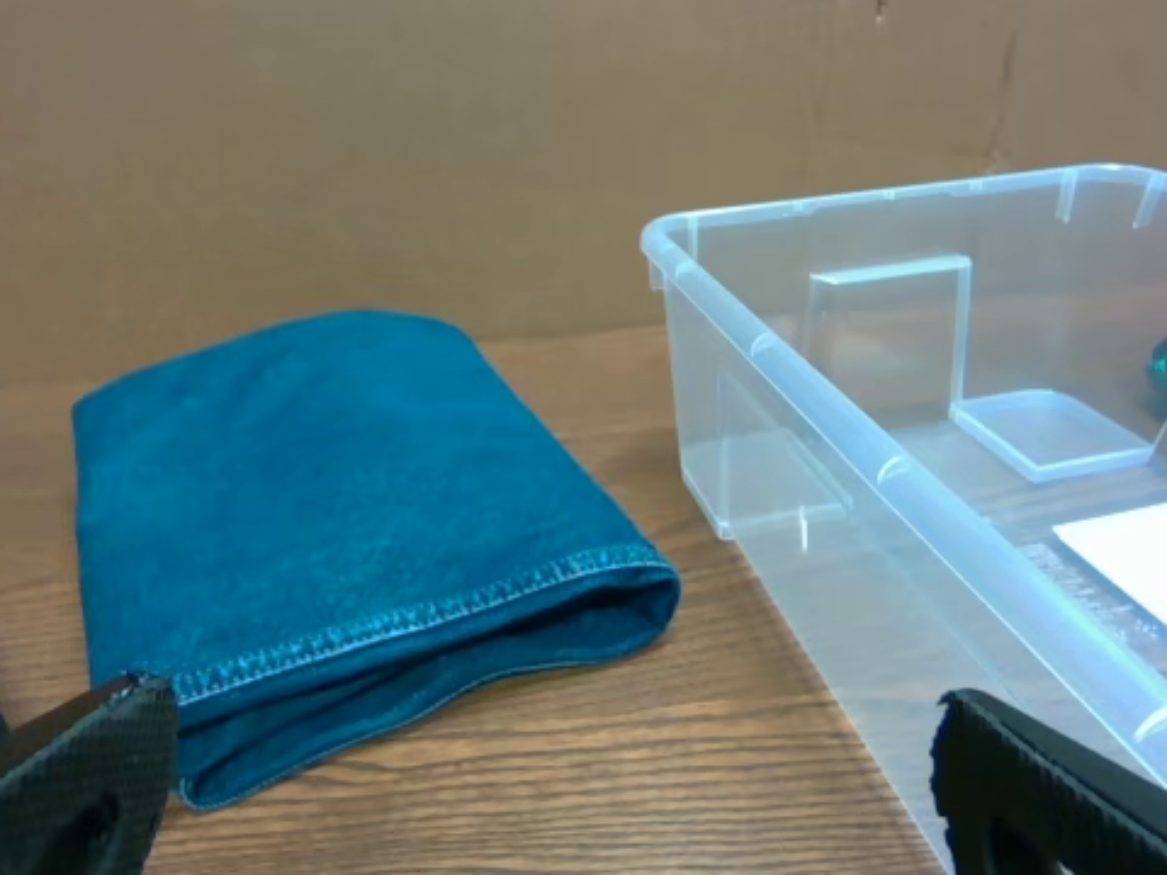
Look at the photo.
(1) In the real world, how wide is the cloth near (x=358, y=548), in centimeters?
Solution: 20.6 cm
